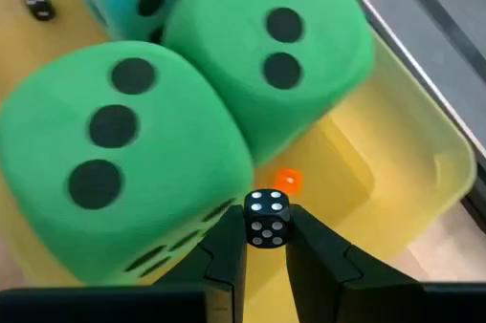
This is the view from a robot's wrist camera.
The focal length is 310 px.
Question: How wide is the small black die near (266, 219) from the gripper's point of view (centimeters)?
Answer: 1.4

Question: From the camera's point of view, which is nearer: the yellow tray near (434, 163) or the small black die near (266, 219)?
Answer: small black die

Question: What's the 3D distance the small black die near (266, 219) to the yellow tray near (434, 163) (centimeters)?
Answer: 17.8

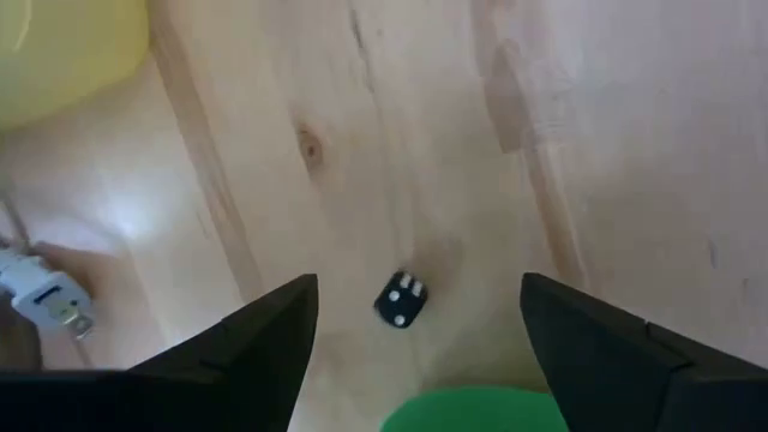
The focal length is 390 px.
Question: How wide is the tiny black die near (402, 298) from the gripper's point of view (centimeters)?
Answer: 1.3

